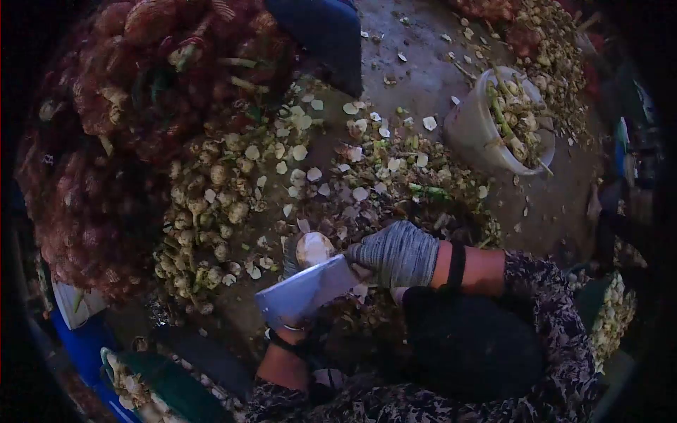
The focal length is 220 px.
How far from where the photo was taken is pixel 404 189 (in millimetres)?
533

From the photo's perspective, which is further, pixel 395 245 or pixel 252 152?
pixel 252 152

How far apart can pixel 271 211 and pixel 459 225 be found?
0.514 metres

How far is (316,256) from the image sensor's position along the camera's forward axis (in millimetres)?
295

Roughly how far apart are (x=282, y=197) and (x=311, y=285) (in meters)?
0.359

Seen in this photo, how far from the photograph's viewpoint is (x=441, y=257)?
265 mm

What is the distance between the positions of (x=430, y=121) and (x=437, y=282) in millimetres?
492

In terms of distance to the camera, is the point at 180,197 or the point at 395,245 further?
the point at 180,197

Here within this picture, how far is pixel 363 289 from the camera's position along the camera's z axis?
1.826 ft

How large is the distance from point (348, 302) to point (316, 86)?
24.73 inches

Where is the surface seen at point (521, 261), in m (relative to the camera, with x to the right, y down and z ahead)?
(0.250, 0.063, 0.216)

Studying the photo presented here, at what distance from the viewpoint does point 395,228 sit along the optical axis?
289 mm

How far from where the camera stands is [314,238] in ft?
0.995

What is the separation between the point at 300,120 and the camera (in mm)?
555

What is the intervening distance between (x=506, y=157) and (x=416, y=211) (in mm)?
258

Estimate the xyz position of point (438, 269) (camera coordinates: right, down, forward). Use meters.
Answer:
(0.132, 0.073, 0.264)

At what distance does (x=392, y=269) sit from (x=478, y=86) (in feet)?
1.362

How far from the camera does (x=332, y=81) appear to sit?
21.81 inches

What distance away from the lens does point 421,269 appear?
0.865ft

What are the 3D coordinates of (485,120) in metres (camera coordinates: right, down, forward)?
(0.293, -0.191, 0.333)
